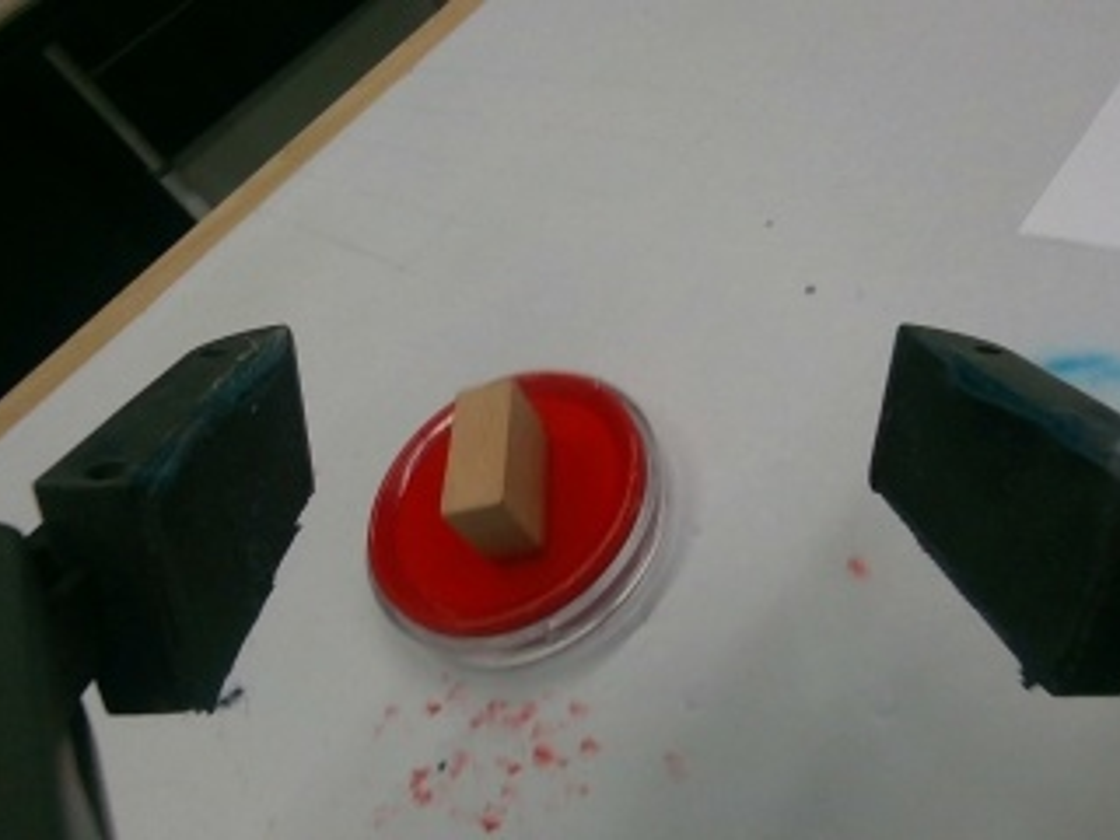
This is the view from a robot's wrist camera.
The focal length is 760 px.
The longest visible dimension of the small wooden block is 40 millimetres.
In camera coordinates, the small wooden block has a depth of 169 millimetres.
